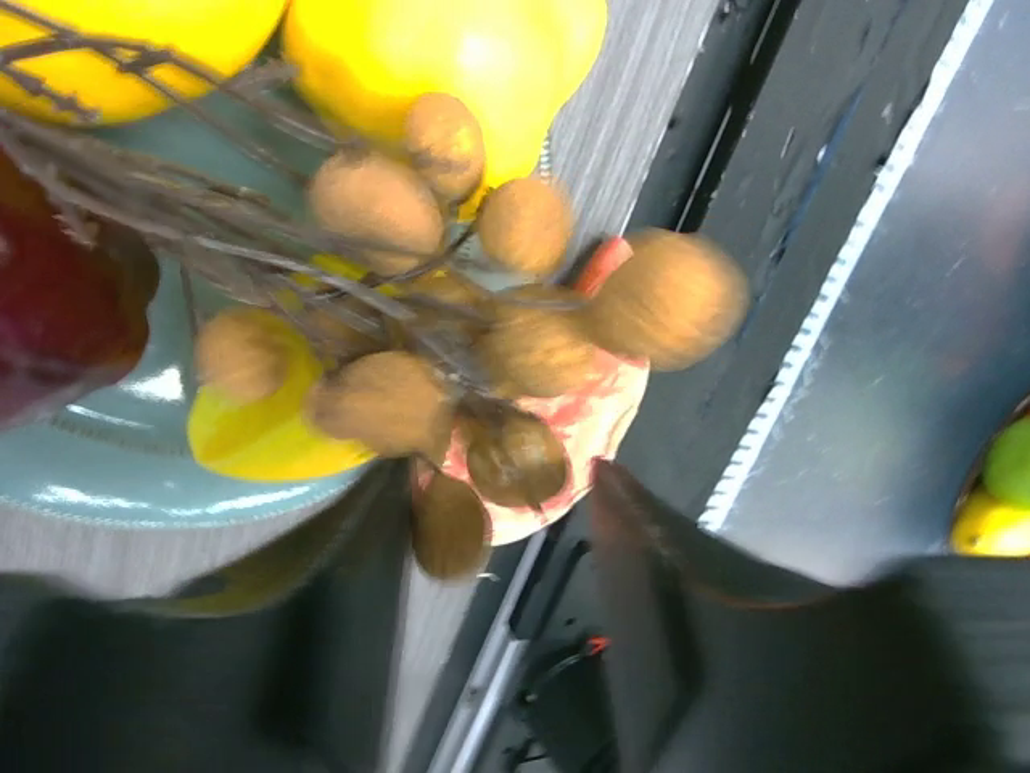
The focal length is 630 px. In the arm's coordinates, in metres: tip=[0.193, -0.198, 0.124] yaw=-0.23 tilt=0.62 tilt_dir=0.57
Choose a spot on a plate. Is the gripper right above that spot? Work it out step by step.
Plate: pixel (113, 467)
Spot straight below the gripper: (502, 467)
Error right in the picture ≈ -0.092 m
Error up in the picture ≈ -0.030 m
Picture right, in the arm's axes = (cos(yaw), sin(yaw)) = (cos(-0.23), sin(-0.23)) = (0.974, -0.228)
Picture up, in the arm's axes = (-sin(yaw), cos(yaw)) = (0.228, 0.974)
Move = error right * picture right + error up * picture up = -0.092 * (0.974, -0.228) + (-0.030) * (0.228, 0.974) = (-0.096, -0.008) m
Target = tip + move = (0.193, -0.198) + (-0.096, -0.008) = (0.097, -0.206) m
Length of the move = sqrt((-0.096)^2 + (-0.008)^2) = 0.096 m
Lined up (within 0.02 m)? 0.096 >= 0.02, so no
